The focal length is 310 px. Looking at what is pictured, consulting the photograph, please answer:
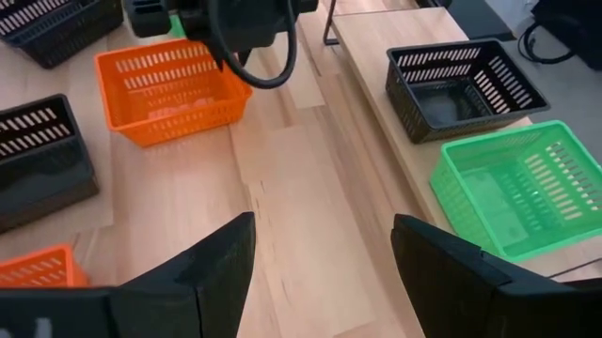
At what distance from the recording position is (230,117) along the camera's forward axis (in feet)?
1.220

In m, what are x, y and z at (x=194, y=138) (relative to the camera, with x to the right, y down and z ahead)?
(-0.127, -0.040, 0.371)

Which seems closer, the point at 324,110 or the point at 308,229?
the point at 308,229

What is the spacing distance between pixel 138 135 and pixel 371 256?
28.3 cm

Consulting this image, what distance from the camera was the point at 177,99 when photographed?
0.395m

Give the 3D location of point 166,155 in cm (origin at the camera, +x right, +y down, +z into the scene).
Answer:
(-15.4, -1.9, 35.6)

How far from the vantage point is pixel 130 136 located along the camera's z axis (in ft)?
1.058

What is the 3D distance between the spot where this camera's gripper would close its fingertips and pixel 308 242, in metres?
0.227

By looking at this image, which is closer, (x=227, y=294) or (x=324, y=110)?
(x=227, y=294)

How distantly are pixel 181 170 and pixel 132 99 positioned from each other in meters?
0.122

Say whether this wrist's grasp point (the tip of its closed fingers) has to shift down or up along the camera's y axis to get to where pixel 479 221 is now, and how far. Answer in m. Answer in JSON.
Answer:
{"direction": "down", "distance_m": 0.024}

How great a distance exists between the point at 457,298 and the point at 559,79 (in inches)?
94.07

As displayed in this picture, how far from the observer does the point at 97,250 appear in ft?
0.983

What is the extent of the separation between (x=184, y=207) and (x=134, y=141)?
0.303ft

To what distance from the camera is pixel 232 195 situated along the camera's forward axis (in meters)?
0.343

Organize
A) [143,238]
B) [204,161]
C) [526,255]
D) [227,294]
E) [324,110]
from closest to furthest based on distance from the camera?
[227,294], [526,255], [143,238], [204,161], [324,110]

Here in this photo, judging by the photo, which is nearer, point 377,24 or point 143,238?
point 143,238

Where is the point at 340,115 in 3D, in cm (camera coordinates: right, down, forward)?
(5.6, -7.6, 41.4)

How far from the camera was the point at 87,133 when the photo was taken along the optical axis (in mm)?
359

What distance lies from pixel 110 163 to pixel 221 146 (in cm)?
12.5

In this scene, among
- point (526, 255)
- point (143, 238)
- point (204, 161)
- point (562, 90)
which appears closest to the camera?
point (526, 255)

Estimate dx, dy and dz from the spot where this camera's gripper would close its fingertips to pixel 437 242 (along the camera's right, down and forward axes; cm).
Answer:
(2.6, 0.0, -3.0)

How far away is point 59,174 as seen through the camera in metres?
0.329

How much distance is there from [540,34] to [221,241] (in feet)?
8.699

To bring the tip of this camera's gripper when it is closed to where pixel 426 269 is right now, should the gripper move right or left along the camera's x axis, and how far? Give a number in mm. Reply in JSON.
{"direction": "right", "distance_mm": 25}

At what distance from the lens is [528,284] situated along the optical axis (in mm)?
58

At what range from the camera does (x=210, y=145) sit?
36.9cm
